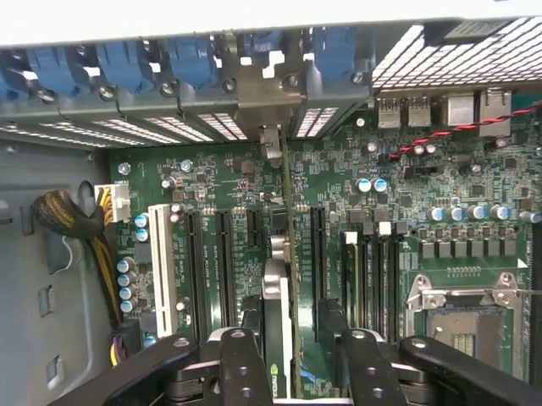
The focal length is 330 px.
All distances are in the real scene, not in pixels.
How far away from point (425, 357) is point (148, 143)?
177 mm

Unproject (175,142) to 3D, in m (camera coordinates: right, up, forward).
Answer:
(-0.057, 0.039, 0.201)

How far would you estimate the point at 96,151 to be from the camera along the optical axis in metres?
0.21

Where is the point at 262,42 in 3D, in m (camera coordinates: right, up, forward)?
(-0.002, 0.049, 0.099)

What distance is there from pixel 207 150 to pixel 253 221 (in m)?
0.06

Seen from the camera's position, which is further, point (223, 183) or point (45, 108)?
point (223, 183)

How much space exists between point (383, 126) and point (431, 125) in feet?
0.10

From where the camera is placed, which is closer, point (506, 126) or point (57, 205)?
point (57, 205)

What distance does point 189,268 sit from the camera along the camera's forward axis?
8.68 inches

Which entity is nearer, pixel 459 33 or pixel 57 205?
pixel 459 33

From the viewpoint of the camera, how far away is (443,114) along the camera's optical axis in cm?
18.9

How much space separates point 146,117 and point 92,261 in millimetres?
128

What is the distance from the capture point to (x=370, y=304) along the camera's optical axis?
8.64 inches

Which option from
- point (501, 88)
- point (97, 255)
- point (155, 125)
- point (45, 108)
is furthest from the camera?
point (97, 255)

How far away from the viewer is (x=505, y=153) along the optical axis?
21.1cm

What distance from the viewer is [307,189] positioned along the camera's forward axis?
216 millimetres

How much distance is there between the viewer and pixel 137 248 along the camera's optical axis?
219 mm

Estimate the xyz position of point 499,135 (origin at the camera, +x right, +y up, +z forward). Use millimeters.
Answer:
(127, 40, 183)

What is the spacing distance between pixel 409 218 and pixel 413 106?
0.231 feet

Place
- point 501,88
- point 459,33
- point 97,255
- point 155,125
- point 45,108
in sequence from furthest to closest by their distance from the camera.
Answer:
point 97,255 > point 501,88 > point 155,125 > point 45,108 > point 459,33

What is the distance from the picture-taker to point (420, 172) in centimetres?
20.2

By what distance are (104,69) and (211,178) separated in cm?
12.5

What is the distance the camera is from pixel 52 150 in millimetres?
175
